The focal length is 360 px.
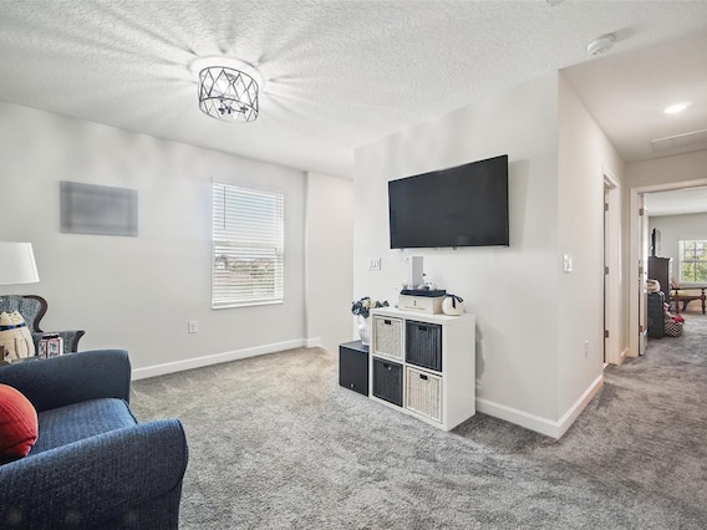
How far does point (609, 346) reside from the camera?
12.4 ft

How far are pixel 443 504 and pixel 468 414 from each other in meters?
1.01

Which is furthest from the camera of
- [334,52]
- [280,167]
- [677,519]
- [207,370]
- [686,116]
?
[280,167]

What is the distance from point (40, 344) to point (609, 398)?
4.16 metres

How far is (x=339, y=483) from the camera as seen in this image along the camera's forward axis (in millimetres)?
1832

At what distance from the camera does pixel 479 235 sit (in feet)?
8.56

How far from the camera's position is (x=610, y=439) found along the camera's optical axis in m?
2.20

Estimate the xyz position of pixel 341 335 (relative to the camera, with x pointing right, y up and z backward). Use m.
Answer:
(-0.16, -1.02, -5.22)

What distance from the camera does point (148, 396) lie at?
3092 mm

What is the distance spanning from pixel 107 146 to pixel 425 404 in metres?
3.60

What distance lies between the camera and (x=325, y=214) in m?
5.02

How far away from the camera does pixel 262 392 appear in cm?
314

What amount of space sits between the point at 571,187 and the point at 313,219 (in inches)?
125

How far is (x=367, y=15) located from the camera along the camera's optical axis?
1.84 meters

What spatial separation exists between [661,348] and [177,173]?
20.4 feet

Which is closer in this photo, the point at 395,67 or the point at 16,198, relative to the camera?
the point at 395,67

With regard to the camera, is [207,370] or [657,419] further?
[207,370]

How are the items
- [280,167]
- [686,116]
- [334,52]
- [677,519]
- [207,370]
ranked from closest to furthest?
[677,519]
[334,52]
[686,116]
[207,370]
[280,167]

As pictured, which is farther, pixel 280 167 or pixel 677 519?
pixel 280 167

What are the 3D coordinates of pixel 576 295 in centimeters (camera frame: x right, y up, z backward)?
(168, -23, -261)

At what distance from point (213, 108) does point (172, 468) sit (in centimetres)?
229

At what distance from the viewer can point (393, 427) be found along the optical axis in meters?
2.44

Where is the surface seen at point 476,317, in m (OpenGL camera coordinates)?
(0.95, -0.41, -2.71)
